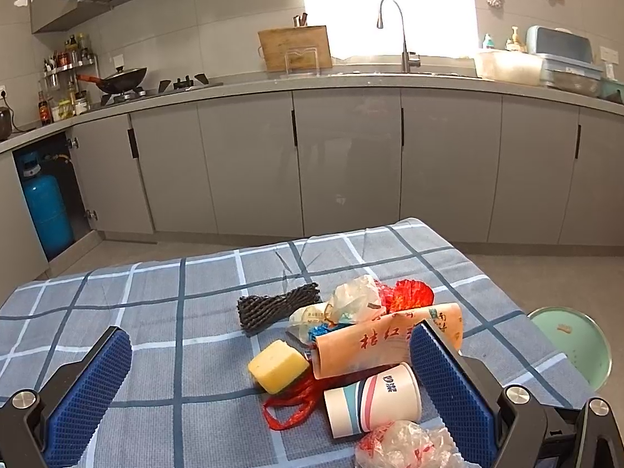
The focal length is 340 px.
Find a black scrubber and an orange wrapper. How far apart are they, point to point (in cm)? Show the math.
Black scrubber: pixel (257, 312), depth ≈ 44.0 cm
Orange wrapper: pixel (380, 342), depth ≈ 30.8 cm
Difference in the image plane ≈ 12.3 cm
Depth difference = 44.0 - 30.8 = 13.2 cm
Total distance = sqrt(difference in the image plane^2 + depth difference^2) = sqrt(12.3^2 + 13.2^2) = 18.0 cm
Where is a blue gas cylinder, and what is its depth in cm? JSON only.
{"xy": [44, 199], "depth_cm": 160.8}
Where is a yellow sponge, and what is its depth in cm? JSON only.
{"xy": [275, 368], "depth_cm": 32.7}
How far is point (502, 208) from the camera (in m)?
1.215
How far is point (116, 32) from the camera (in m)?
1.892
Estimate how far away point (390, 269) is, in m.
0.549
